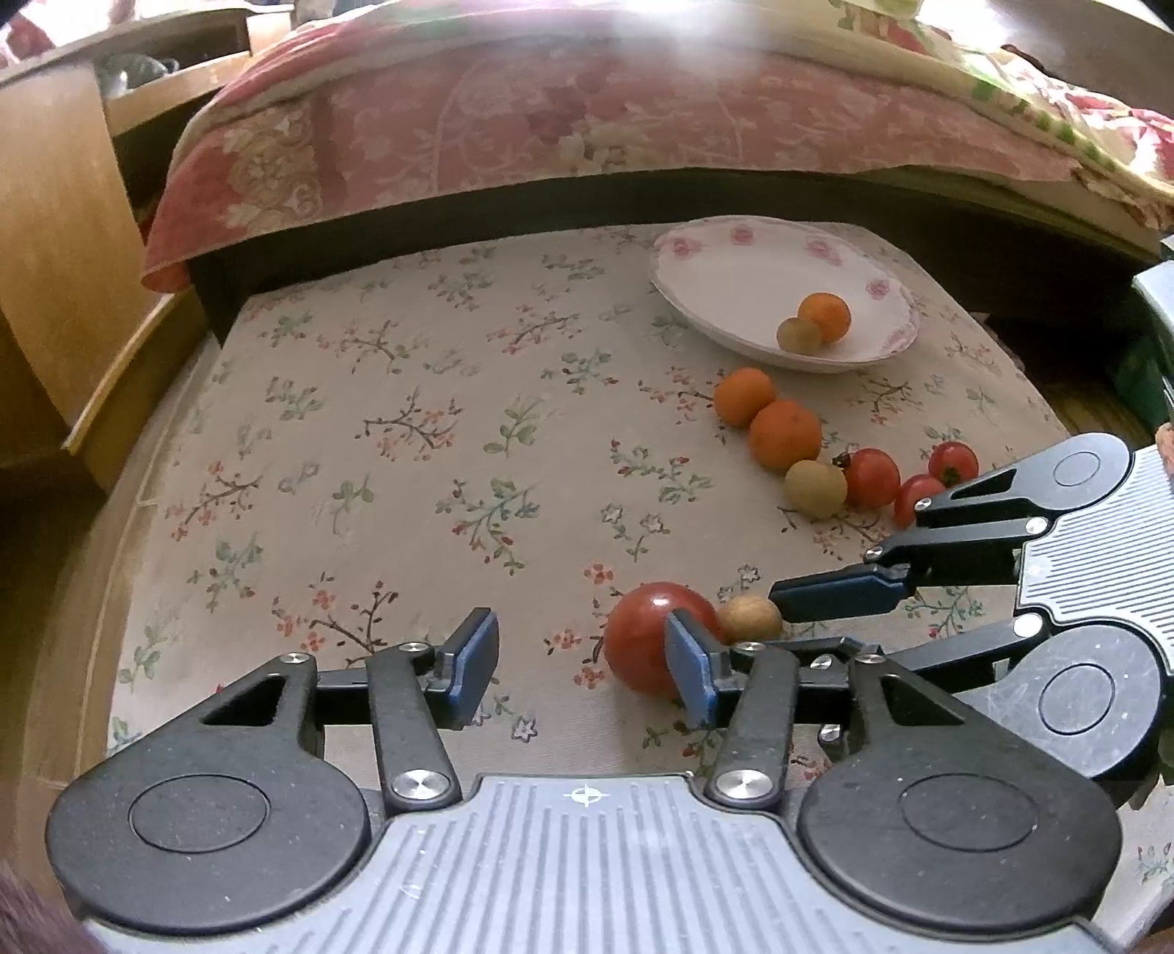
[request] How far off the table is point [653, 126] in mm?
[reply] 95 millimeters
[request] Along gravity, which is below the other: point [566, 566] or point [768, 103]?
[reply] Point [566, 566]
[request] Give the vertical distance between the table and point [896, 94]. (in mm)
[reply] 160 millimeters
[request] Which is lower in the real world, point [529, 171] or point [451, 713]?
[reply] Point [529, 171]
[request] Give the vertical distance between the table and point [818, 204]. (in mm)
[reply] 34 millimeters
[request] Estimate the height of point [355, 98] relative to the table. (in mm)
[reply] 138 millimeters
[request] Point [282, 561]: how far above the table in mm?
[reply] 0 millimeters
